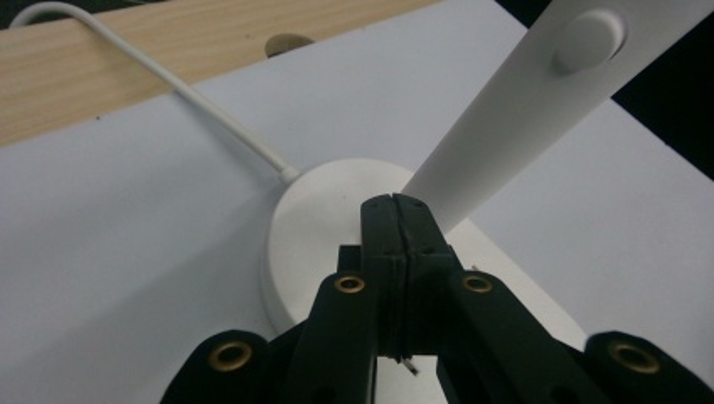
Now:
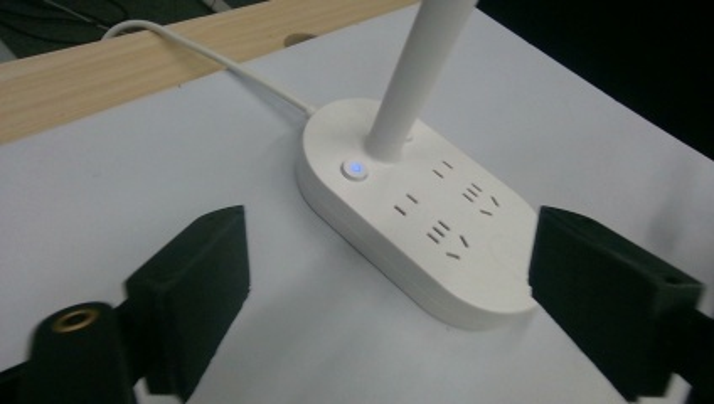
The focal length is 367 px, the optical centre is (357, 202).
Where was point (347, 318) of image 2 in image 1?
out of view
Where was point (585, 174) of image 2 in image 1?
[634, 253]
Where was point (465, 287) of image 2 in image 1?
out of view
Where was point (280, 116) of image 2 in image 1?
[245, 171]
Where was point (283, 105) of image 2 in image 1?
[252, 152]
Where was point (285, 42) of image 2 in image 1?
[267, 48]
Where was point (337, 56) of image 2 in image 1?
[333, 75]
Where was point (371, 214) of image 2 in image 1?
hidden
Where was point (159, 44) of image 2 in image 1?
[87, 41]
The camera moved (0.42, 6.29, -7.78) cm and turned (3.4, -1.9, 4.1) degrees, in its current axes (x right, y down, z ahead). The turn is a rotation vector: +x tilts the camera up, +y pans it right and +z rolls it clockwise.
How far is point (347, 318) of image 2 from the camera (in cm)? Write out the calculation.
In image 1: out of view, so can't triangulate
Estimated depth ≈ 19.7 cm
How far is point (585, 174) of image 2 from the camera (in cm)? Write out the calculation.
In image 1: (634, 253)
Lens distortion: small
With the camera's turn undone = (634, 253) rotated by (-3.4, 1.9, -4.1) degrees = (660, 256)
Parallax in y = 256 - 174 = 82 px
Pixels from centre = 256 - 202 = 54 px
Depth = (focal length × move down - pixels from centre × move ahead) / parallax = (367 × 6.29 - 54 × (-7.78)) / 82 = (2308.43 - (-420.12)) / 82 = 2728.55 / 82 = 33.3 cm
